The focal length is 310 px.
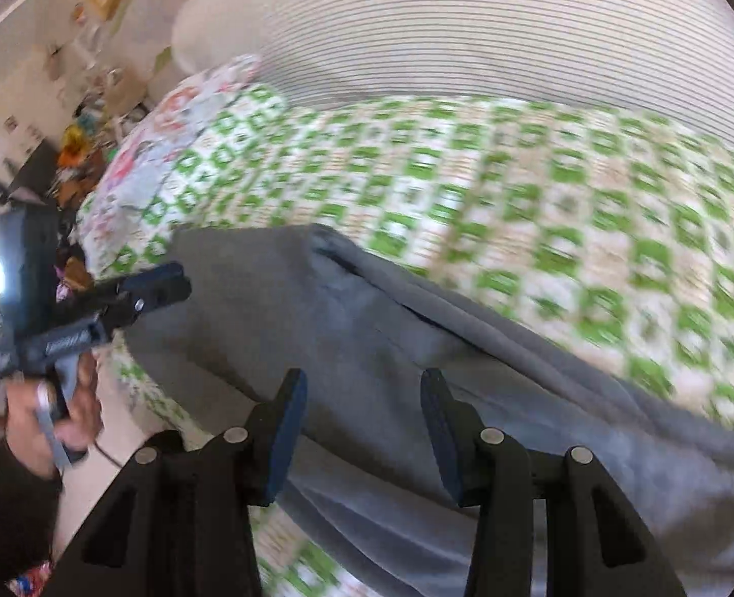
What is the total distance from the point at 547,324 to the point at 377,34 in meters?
0.448

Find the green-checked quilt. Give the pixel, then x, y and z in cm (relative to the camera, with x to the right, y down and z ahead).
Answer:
[518, 192], at (13.4, -9.3, 24.3)

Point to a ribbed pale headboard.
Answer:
(467, 29)

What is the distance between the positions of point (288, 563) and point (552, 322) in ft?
0.804

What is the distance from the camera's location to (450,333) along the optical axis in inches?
7.47

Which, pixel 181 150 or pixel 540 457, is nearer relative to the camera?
pixel 540 457

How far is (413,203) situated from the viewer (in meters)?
0.291

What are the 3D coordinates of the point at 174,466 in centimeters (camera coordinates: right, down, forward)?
(-5.3, 4.6, 6.5)

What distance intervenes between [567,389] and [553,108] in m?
0.317

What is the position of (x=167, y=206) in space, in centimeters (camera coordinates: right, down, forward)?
(-31.5, -14.6, 40.8)

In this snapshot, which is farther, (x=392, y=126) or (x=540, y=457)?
(x=392, y=126)

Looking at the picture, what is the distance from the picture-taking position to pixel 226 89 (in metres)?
0.386

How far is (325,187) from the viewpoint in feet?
1.150

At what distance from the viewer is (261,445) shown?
0.075 meters

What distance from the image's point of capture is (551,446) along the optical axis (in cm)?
12.9

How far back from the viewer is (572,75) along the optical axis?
25.7 cm

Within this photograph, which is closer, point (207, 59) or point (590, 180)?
point (590, 180)

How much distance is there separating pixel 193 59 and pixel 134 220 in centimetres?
48.2

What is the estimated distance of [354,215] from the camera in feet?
1.017
